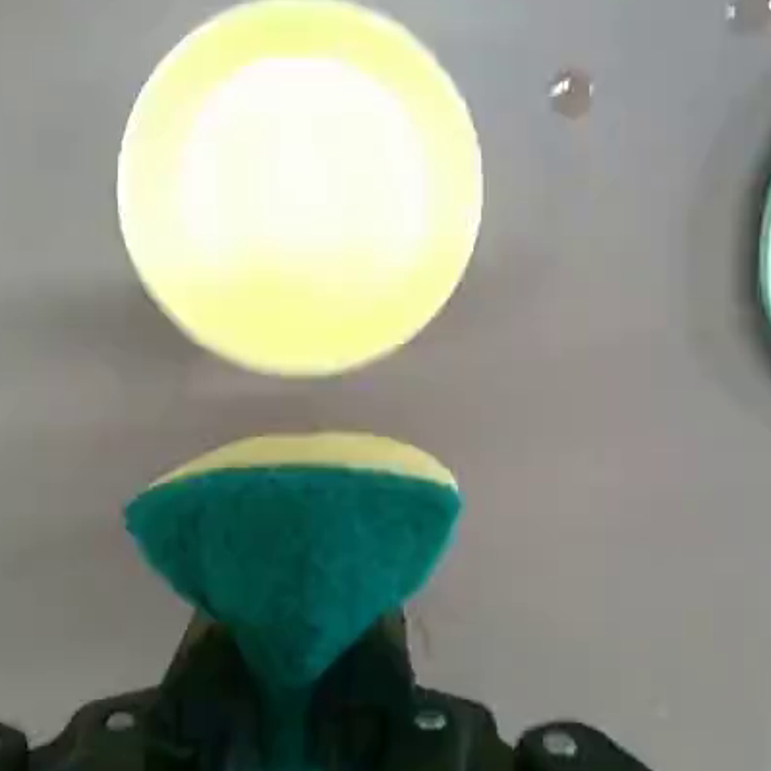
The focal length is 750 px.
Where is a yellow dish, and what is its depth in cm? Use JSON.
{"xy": [300, 182], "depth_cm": 28.1}
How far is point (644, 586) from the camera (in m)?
0.35
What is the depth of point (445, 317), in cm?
30.5
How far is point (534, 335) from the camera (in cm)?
31.0
